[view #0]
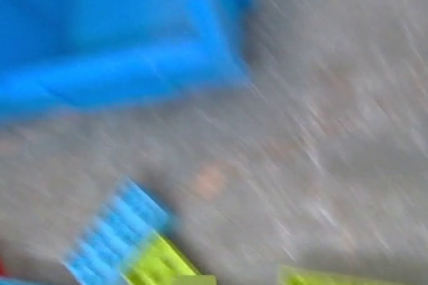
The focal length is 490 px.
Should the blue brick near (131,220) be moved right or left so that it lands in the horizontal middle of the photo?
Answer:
right
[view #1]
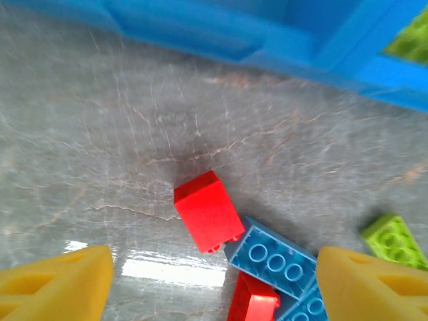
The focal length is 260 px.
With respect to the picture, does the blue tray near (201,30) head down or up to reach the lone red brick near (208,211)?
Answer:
down
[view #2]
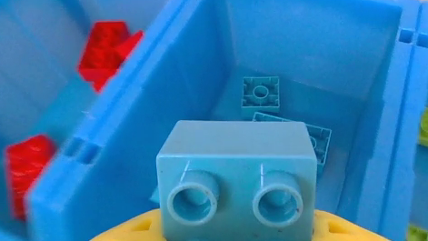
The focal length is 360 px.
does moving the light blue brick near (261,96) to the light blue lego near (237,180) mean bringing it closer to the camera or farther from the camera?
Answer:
closer
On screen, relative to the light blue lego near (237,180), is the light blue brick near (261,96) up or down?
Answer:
up
